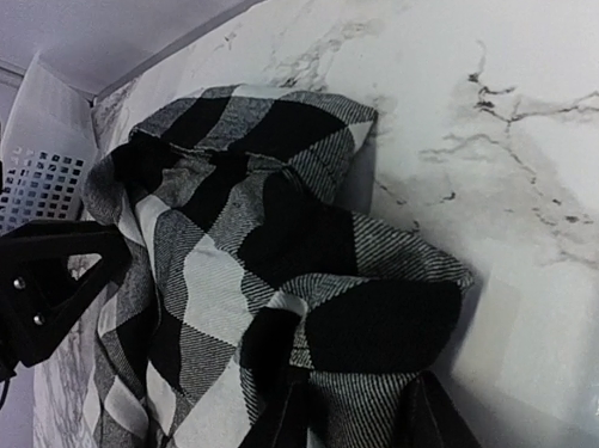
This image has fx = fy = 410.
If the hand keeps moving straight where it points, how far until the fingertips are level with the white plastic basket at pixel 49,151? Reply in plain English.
24.3 cm from the fingertips.
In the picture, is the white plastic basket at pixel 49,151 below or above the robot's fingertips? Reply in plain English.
In the picture, the white plastic basket at pixel 49,151 is above the robot's fingertips.
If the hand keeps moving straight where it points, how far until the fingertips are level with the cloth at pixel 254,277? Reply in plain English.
3.6 cm from the fingertips.
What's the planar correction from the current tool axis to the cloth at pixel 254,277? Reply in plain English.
3.0 cm left and 1.0 cm up, roughly.
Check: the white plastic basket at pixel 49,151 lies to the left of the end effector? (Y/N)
Y.
